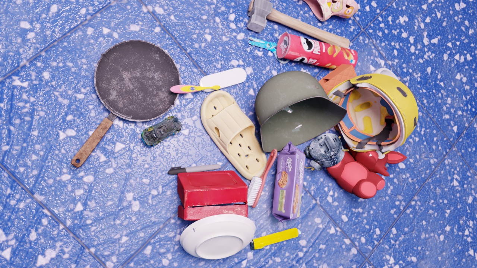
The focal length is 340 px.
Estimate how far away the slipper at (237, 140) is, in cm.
88.8
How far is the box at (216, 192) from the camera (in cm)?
82.8
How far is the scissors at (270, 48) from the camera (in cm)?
97.9
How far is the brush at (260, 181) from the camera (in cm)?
88.4
